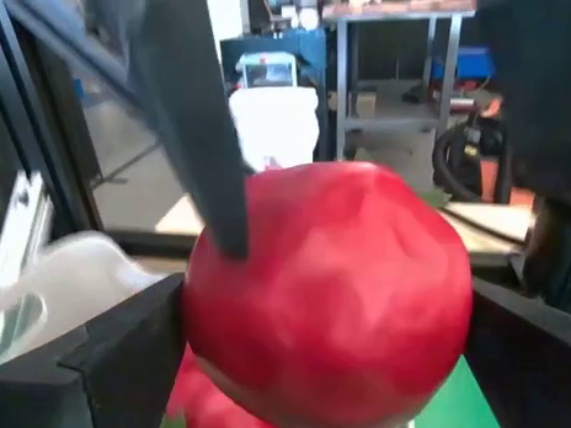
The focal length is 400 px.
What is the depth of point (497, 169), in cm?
155.7
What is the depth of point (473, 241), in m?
0.355
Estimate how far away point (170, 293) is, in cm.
9.0
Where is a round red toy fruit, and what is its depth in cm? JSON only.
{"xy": [327, 320], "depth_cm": 7.3}
